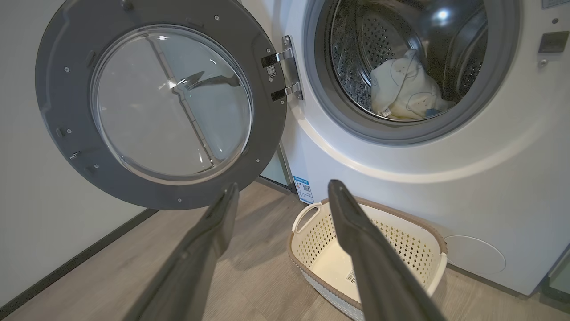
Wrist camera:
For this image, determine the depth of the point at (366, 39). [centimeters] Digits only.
59.6

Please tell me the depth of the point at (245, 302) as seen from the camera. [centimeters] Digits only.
54.3

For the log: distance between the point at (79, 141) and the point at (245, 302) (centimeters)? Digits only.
50.5

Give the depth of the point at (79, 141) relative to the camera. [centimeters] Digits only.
36.4

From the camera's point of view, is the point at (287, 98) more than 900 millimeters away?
No

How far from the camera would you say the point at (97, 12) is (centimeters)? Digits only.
31.1

